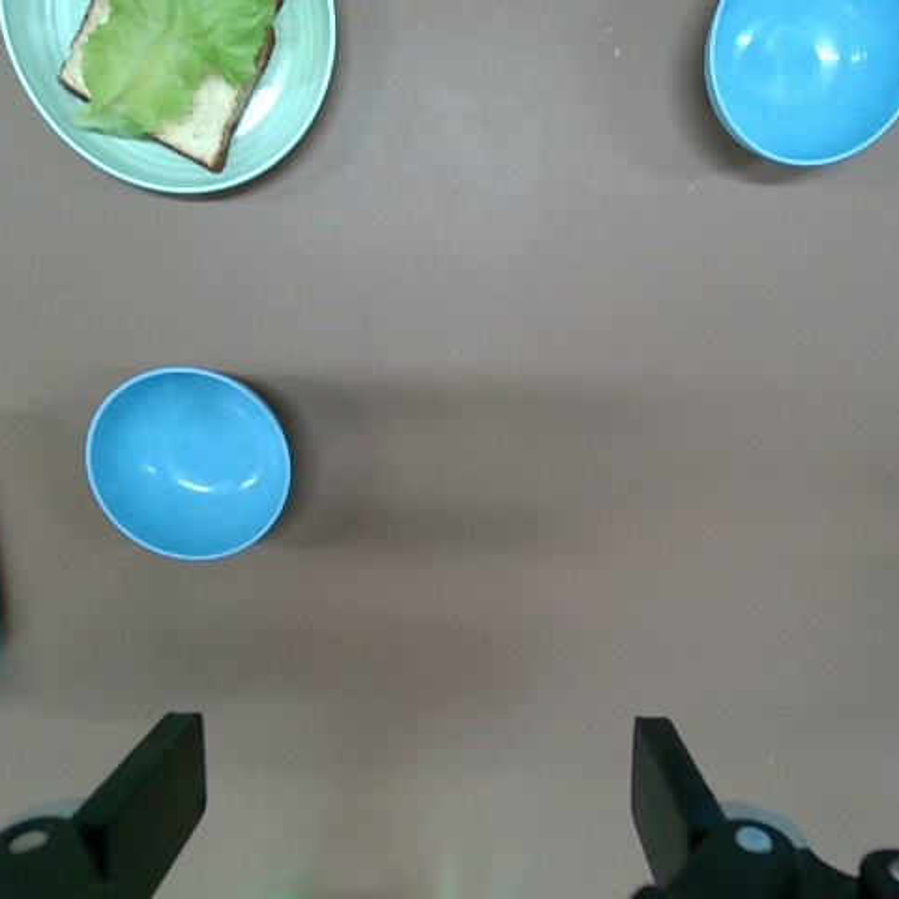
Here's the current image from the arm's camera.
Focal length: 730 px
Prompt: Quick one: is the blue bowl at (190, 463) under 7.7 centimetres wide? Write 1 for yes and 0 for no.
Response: 0

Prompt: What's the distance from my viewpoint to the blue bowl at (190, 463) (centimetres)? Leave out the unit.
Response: 53.9

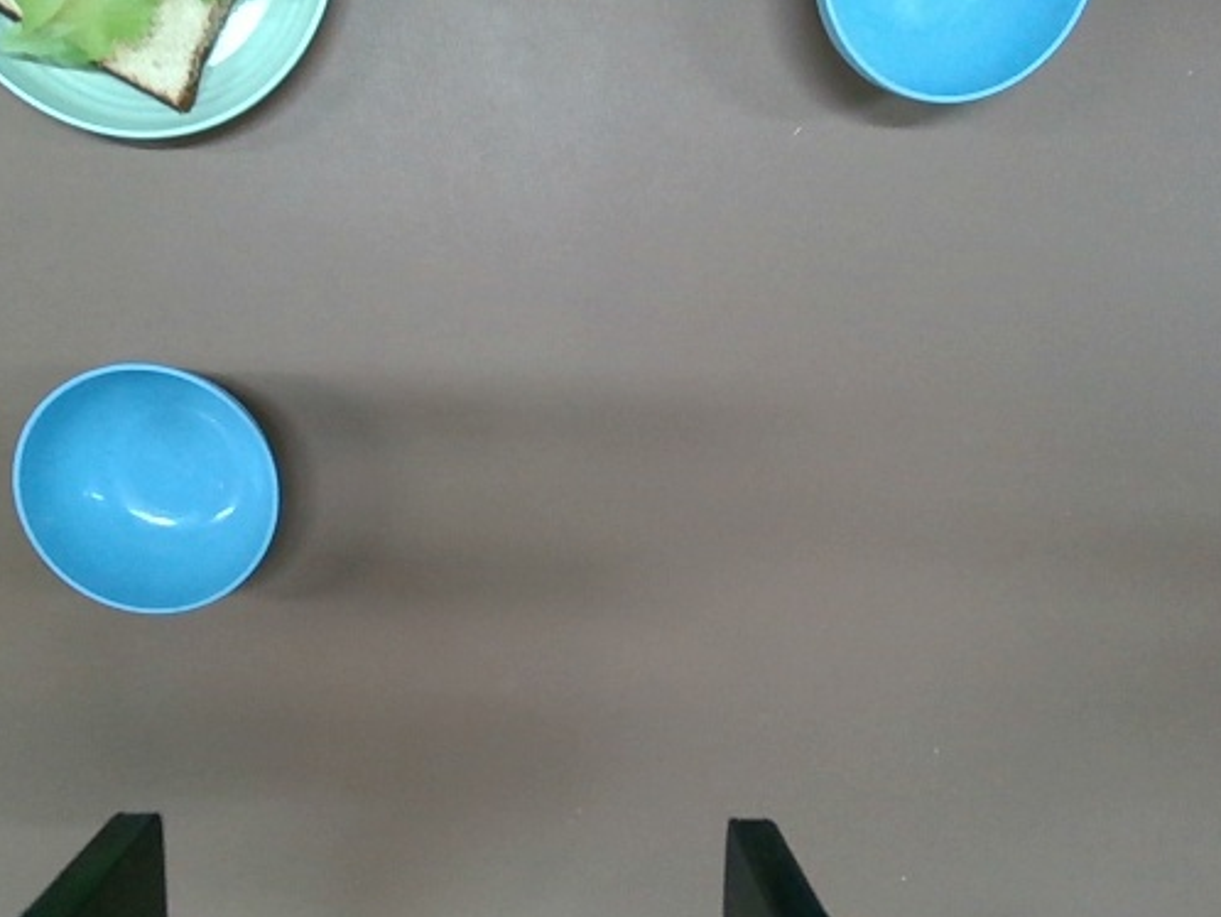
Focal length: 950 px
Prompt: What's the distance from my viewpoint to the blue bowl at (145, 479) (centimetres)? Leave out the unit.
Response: 54.2

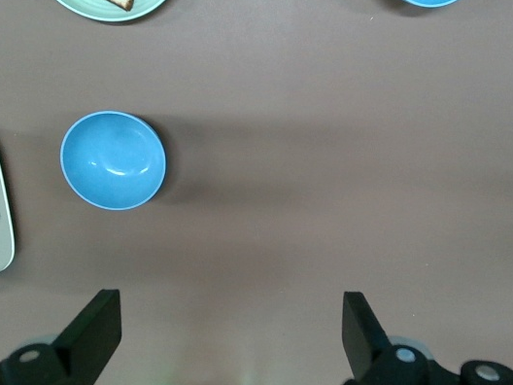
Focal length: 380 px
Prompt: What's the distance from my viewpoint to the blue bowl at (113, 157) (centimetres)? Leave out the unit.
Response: 54.1

